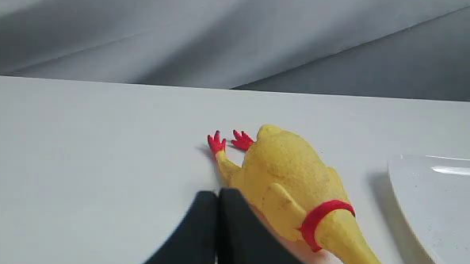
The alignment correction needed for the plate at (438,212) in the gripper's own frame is 22.9 cm to the right and 15.1 cm down.
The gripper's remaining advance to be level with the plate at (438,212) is 25.1 cm.
